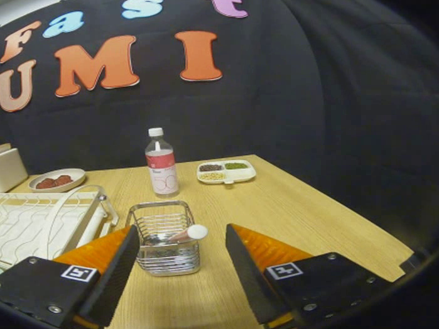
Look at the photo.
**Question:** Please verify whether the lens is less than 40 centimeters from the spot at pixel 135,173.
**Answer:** No.

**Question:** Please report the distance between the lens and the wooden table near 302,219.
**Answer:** I'd estimate 33.0 centimeters.

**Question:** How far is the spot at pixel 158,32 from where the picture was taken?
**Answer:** Its depth is about 58.8 centimeters.

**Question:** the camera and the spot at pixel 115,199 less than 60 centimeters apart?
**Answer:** Yes.

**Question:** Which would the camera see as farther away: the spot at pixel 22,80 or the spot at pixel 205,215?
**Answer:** The spot at pixel 22,80, it's more distant.

